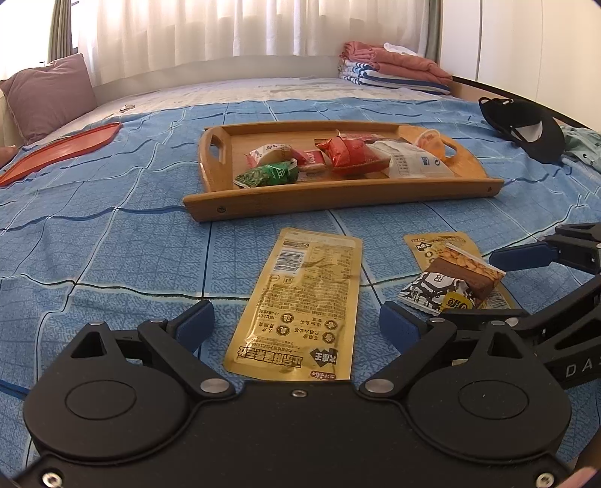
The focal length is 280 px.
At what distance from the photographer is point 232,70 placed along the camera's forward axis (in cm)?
137.5

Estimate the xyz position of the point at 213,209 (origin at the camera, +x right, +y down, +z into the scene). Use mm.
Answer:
(-72, -23, 229)

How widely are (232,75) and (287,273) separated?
158.5cm

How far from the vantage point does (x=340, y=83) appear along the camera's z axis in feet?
4.133

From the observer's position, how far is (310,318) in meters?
0.153

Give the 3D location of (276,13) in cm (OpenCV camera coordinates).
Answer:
(-13.0, -124.8, 120.0)

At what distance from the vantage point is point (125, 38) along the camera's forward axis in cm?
106.2

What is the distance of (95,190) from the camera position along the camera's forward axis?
0.285m

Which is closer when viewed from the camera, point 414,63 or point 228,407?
point 228,407

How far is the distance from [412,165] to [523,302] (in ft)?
0.614

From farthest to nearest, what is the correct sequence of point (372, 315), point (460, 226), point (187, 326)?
1. point (460, 226)
2. point (372, 315)
3. point (187, 326)

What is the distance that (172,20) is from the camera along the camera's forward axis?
1.091 metres

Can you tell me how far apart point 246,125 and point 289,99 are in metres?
0.435

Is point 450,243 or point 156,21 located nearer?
point 450,243

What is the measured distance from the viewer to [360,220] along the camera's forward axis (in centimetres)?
24.5

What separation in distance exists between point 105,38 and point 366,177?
176.9 centimetres

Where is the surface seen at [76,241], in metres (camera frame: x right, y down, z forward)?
(-0.210, 0.004, 0.201)

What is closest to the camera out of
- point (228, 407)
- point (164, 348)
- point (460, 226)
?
point (228, 407)

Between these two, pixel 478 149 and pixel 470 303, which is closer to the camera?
pixel 470 303

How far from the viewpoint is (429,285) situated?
16.0cm

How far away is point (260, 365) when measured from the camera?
0.427ft

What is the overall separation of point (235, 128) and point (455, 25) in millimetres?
1585

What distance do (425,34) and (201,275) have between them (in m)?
2.050
